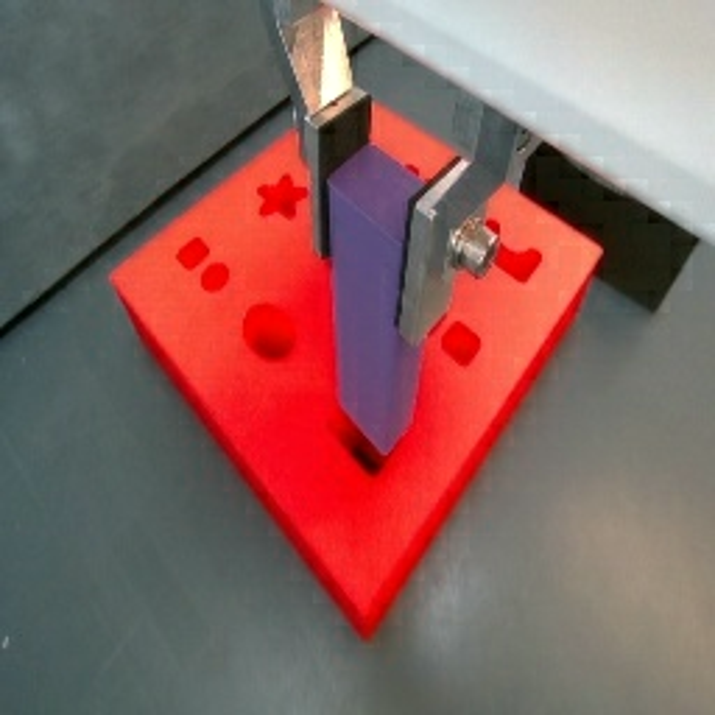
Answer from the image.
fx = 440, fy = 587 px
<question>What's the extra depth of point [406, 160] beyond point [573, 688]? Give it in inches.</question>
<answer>Roughly 4.4 in farther from the camera.</answer>
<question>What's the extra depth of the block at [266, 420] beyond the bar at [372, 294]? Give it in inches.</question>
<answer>Roughly 3.4 in farther from the camera.</answer>
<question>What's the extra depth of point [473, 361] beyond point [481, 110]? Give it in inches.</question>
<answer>Roughly 5.4 in farther from the camera.</answer>
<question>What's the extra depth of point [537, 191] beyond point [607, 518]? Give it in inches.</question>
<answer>Roughly 3.2 in farther from the camera.</answer>
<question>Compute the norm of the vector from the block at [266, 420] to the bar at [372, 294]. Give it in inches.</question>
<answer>4.2 in or so.</answer>
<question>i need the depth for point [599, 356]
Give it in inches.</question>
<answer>Estimated at 11.8 in.</answer>
